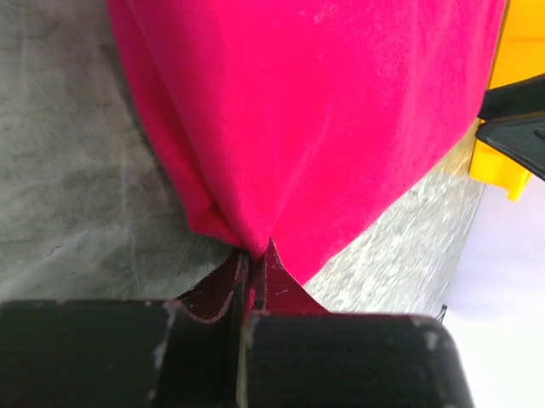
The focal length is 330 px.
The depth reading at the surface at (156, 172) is 111 millimeters.
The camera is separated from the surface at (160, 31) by 87 millimeters.
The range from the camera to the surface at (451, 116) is 228 millimeters.
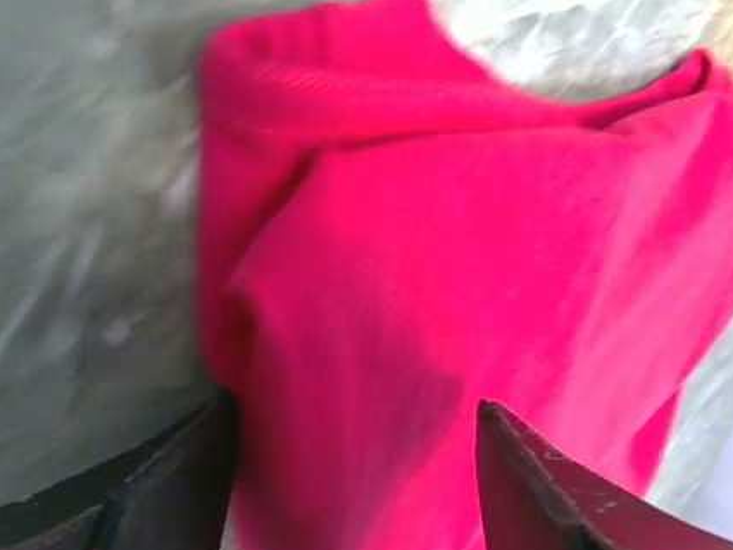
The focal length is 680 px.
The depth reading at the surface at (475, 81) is 156 millimeters.
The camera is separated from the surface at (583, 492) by 90 millimeters.
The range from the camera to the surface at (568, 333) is 190 millimeters.
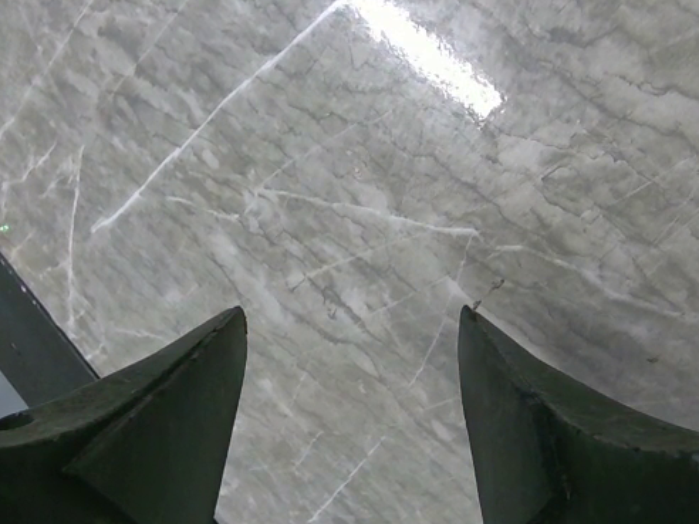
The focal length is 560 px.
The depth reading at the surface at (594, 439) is 63 millimeters.
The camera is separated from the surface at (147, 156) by 258 millimeters.
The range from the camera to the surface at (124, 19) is 235 millimeters.
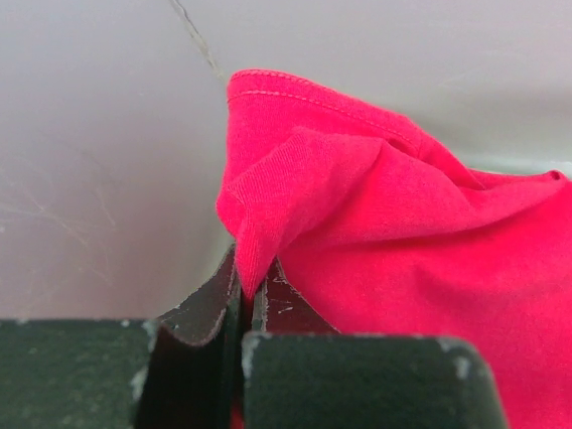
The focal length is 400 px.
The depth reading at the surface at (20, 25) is 159 millimeters.
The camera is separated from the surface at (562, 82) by 213 millimeters.
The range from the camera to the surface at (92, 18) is 190 millimeters.
